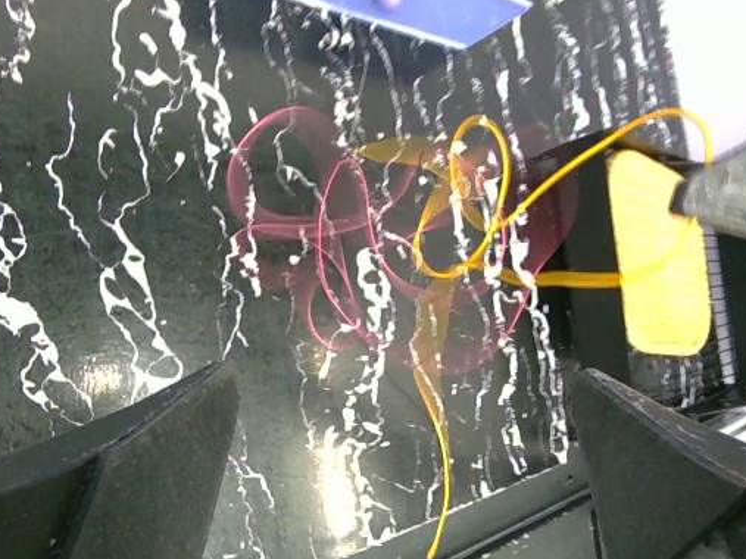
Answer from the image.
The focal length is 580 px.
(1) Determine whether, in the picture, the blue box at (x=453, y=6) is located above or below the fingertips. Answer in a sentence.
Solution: The blue box at (x=453, y=6) appears above the fingertips in the picture.
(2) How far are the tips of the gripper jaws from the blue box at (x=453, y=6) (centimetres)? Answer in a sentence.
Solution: I'd put it at 37.8 cm.
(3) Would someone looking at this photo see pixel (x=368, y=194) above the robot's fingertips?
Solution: Yes.
